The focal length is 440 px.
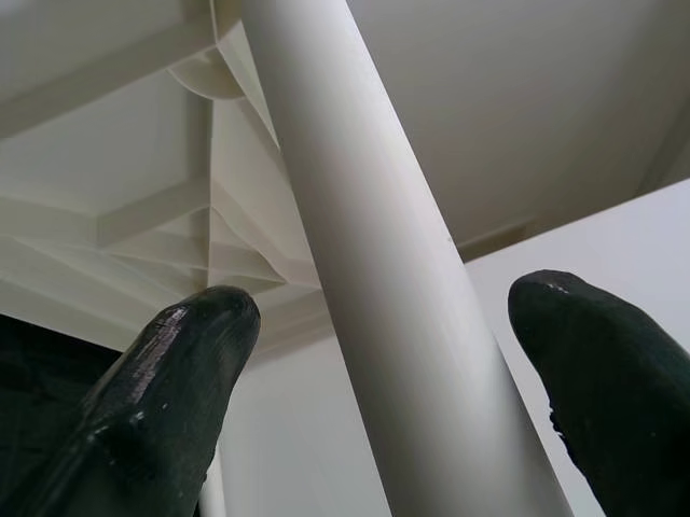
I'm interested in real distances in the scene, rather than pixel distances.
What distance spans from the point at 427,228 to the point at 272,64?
6.2cm

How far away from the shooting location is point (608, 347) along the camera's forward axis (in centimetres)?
6.8

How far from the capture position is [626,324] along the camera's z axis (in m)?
0.069

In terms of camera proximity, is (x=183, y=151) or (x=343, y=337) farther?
(x=183, y=151)

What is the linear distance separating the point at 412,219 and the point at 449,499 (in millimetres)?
52

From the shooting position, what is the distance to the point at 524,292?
0.097 meters

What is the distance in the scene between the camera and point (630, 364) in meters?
0.064

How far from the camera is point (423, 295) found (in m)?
0.085

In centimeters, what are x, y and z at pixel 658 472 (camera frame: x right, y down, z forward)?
(4.3, 3.0, 6.0)

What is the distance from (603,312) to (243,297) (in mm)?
70

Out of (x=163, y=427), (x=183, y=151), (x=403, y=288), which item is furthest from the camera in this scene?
(x=183, y=151)

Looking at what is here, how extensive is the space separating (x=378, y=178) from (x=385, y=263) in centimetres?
2.0

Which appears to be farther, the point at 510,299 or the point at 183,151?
the point at 183,151

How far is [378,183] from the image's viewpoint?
0.095 m

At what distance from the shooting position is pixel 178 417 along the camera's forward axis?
0.210 feet

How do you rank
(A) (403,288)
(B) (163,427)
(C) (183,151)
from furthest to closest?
1. (C) (183,151)
2. (A) (403,288)
3. (B) (163,427)

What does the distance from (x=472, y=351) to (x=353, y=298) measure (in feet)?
0.083

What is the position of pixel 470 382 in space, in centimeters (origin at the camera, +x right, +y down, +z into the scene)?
(2.3, 2.3, 7.9)

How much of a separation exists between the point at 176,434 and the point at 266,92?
8.9 cm

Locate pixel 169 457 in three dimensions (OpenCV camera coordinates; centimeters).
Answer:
(-2.5, 2.9, 6.2)

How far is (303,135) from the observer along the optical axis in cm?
10.5

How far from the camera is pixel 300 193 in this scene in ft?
0.341

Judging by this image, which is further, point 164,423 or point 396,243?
point 396,243
